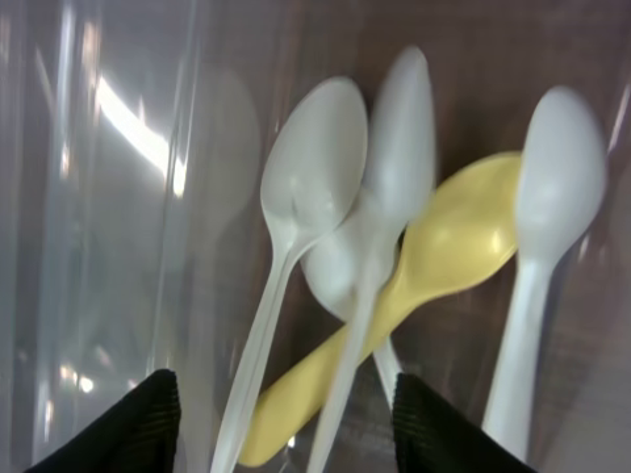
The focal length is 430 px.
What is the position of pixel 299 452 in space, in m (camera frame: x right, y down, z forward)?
(-0.007, 0.091, 0.178)

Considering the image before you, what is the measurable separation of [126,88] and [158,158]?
33mm

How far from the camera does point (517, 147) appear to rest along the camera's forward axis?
149mm

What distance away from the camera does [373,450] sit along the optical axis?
0.561 ft

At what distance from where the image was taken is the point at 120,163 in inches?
7.15

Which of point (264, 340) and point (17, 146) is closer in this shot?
point (264, 340)

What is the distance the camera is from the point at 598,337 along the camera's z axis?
0.496 ft

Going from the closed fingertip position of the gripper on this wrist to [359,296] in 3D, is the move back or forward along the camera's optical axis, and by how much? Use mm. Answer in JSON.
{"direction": "forward", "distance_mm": 55}

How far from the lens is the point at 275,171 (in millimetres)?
156

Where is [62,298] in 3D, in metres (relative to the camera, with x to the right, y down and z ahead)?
(-0.122, 0.030, 0.197)

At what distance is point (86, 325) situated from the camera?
0.195 meters

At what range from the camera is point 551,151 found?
13.1 cm

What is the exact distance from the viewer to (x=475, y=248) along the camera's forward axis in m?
0.138

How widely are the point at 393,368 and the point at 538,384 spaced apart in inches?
1.99

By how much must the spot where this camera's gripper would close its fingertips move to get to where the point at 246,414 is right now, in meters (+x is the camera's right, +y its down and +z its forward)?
(-0.021, 0.037, 0.074)

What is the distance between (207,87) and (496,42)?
107mm

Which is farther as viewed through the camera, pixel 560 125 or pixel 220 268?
pixel 220 268

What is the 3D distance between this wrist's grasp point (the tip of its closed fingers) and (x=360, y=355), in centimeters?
6.5

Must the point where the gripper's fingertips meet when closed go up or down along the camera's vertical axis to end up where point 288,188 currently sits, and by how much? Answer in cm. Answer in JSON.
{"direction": "up", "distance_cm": 5.2}

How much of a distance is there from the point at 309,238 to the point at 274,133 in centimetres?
4.5

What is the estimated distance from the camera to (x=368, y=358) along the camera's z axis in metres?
0.165

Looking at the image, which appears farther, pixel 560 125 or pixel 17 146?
pixel 17 146

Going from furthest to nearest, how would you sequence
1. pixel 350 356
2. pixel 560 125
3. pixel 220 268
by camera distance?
pixel 220 268 > pixel 350 356 > pixel 560 125

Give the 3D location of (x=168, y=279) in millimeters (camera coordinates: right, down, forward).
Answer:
(-64, 19, 183)

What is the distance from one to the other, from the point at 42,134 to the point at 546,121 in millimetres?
205

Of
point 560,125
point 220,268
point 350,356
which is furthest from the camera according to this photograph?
point 220,268

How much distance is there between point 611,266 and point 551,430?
6.2cm
